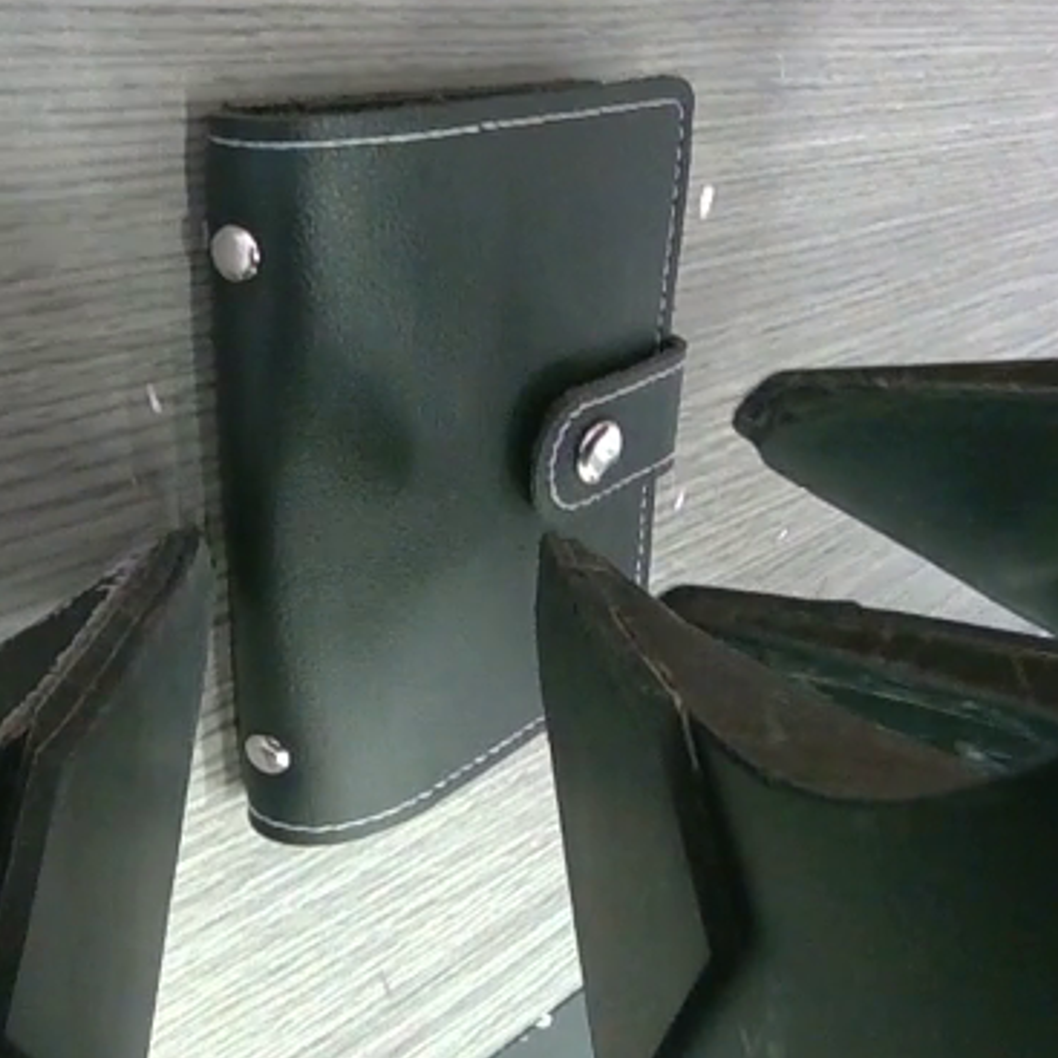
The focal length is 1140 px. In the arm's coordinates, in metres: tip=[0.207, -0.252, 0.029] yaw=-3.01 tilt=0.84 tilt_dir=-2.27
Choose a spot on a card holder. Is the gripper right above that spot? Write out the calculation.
Card holder: pixel (419, 390)
Where the gripper would land: (348, 552)
Error right in the image ≈ 0.011 m
Error up in the image ≈ 0.021 m
Image right, in the arm's axes = (cos(yaw), sin(yaw)) = (cos(-3.01), sin(-3.01)) = (-0.991, -0.131)
Image up, in the arm's axes = (-sin(yaw), cos(yaw)) = (0.131, -0.991)
Move = error right × image right + error up × image up = 0.011 × (-0.991, -0.131) + 0.021 × (0.131, -0.991) = (-0.008, -0.022) m
Target = tip + move = (0.207, -0.252) + (-0.008, -0.022) = (0.199, -0.274) m
Length of the move = √((-0.008)² + (-0.022)²) = 0.023 m
Lined up (within 0.02 m)? 0.023 ≥ 0.02, so no
